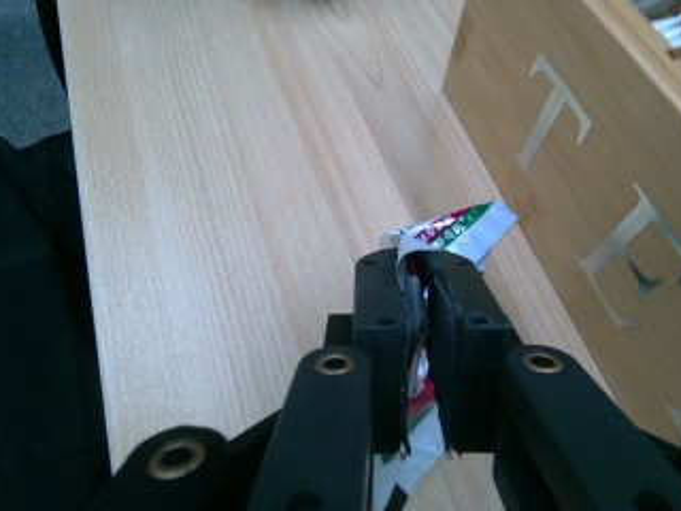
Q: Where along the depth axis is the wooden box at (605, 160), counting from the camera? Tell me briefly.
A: That's 0.122 metres.
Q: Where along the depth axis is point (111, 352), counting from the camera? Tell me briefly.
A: That's 0.143 metres.
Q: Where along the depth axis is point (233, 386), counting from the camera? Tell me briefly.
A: That's 0.138 metres.
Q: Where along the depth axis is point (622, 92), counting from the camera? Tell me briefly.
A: That's 0.111 metres.
